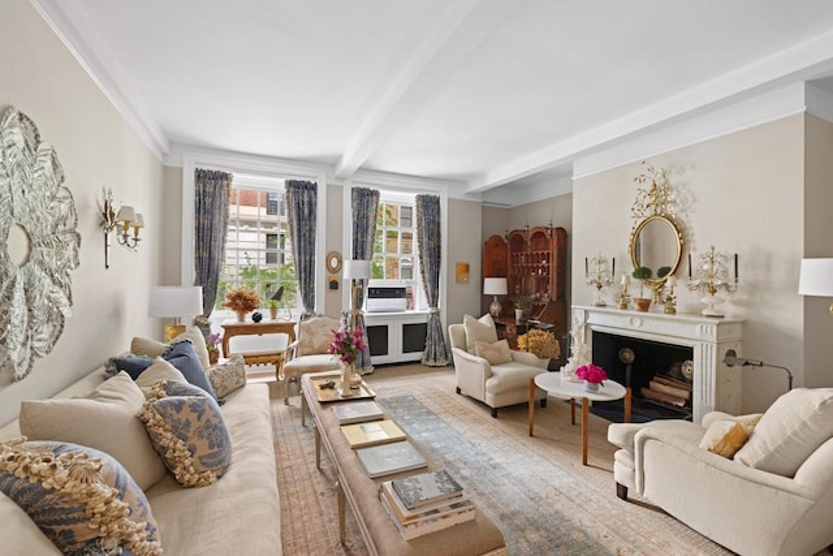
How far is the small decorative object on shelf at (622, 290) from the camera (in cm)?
395.3
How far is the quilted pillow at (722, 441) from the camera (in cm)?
194.5
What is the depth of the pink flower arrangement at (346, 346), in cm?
273.0
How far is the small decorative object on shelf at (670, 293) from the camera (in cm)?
361.6
